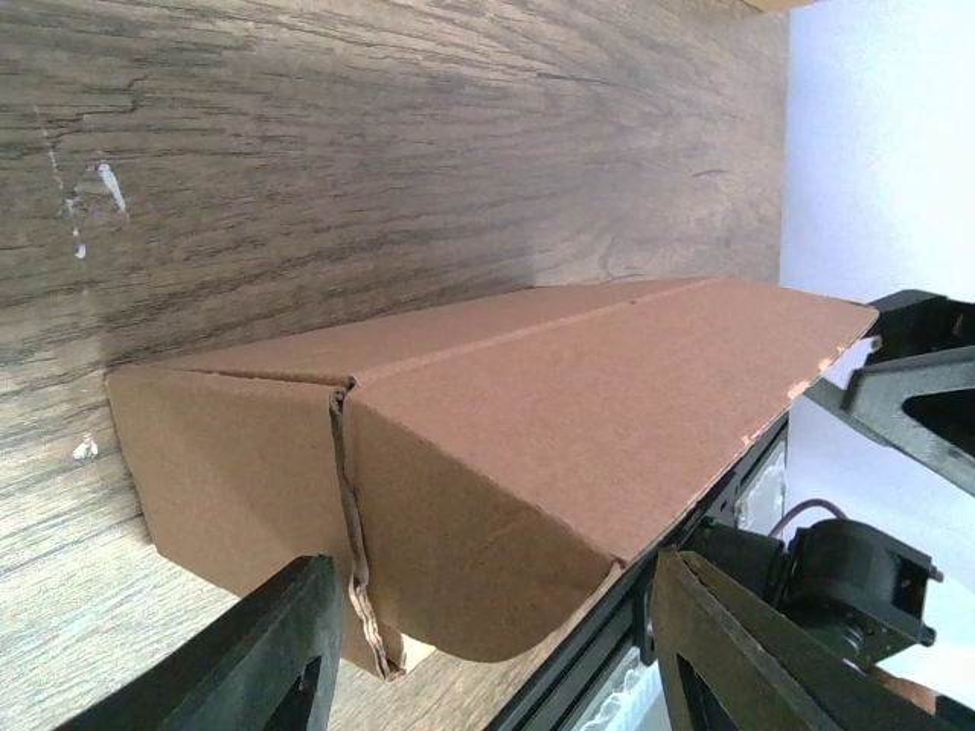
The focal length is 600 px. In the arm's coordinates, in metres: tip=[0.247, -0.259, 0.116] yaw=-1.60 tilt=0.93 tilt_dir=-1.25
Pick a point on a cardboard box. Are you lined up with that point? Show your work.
Cardboard box: pixel (523, 437)
Where the gripper would land, going straight down: (183, 461)
Offset right in the picture: about 0.001 m
Offset up in the picture: about 0.025 m
Picture right, in the arm's axes = (cos(yaw), sin(yaw)) = (cos(-1.60), sin(-1.60)) = (-0.029, -1.000)
Picture up, in the arm's axes = (-sin(yaw), cos(yaw)) = (1.000, -0.029)
Move = offset right * picture right + offset up * picture up = 0.001 * (-0.029, -1.000) + 0.025 * (1.000, -0.029) = (0.025, -0.002) m
Target = tip + move = (0.247, -0.259) + (0.025, -0.002) = (0.272, -0.261) m
Length of the move = sqrt(0.025^2 + (-0.002)^2) = 0.025 m
Lined up (within 0.02 m)? 0.025 >= 0.02, so no
